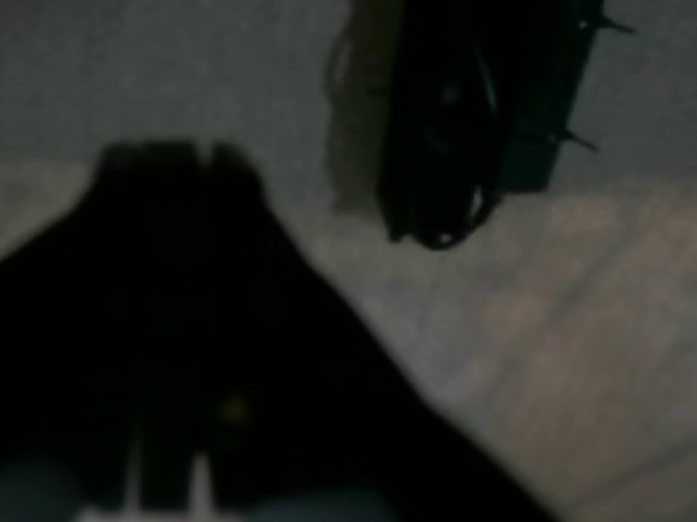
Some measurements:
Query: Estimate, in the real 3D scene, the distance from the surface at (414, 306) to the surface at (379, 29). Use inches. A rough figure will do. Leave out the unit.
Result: 11
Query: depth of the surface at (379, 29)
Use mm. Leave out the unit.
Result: 646
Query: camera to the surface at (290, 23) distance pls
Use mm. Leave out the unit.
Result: 637
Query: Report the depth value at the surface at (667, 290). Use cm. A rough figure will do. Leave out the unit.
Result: 87
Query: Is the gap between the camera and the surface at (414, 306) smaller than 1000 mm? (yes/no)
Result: Yes
